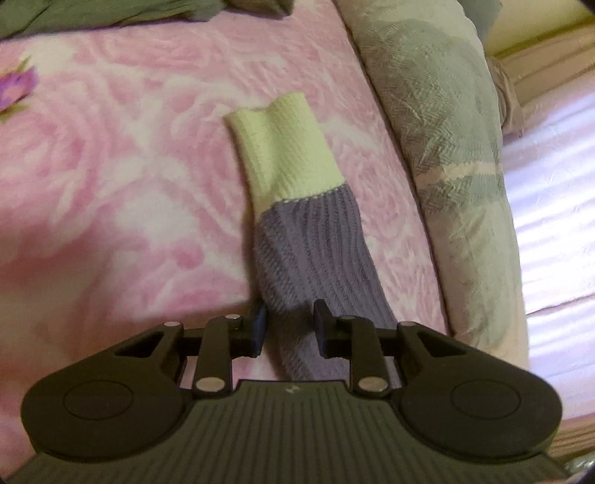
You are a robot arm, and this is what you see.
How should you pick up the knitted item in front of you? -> Pinch the fabric gently and lift.
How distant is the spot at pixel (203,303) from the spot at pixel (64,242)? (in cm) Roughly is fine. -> about 8 centimeters
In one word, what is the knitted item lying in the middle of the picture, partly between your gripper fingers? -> Sock
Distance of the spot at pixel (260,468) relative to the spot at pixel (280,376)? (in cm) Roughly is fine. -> about 12 centimeters
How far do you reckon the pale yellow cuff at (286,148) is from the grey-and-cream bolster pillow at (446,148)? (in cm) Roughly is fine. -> about 28 centimeters
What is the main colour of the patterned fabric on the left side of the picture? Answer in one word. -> Pink
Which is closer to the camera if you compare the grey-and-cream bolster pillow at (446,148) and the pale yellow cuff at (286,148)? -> the pale yellow cuff
